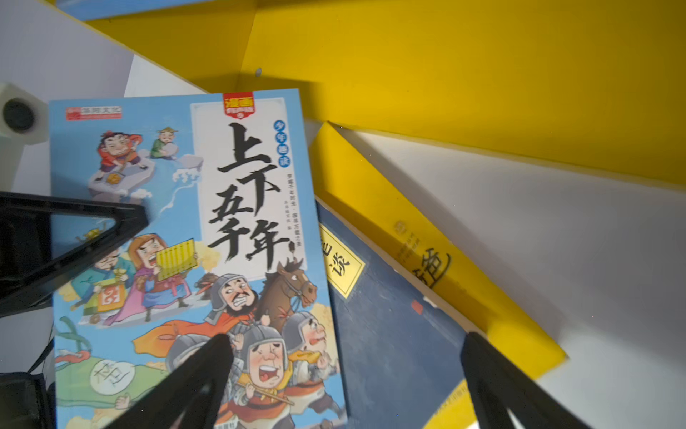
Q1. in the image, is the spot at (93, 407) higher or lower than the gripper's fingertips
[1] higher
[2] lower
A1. 2

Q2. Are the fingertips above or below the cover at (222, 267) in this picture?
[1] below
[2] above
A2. 1

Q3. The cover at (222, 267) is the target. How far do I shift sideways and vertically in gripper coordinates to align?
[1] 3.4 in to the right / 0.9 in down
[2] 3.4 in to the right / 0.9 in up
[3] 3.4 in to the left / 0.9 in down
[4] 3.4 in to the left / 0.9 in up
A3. 3

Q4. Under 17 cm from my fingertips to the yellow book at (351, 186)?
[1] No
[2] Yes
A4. 2

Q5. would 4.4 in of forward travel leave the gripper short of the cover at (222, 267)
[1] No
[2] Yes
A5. 1

